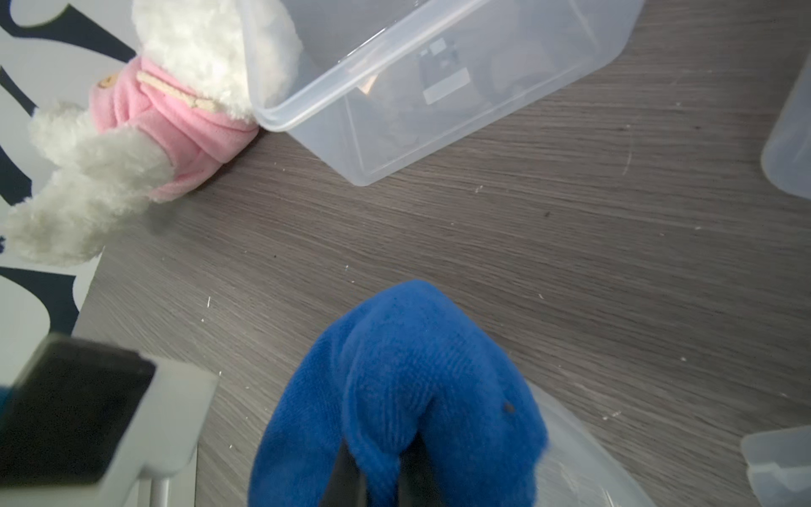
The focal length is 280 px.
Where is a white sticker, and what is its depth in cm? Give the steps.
Position in the image: (457, 80)
Edges: (425, 98), (468, 74)
Size in the image = sqrt((468 - 425)**2 + (98 - 74)**2) = 49 px
Physical size ~ 2.5 cm
Depth = focal length * physical size / size in the image = 280 * 2.5 / 49 = 14.3 cm
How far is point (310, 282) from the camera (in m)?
0.242
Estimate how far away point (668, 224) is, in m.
0.150
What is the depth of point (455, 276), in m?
0.192
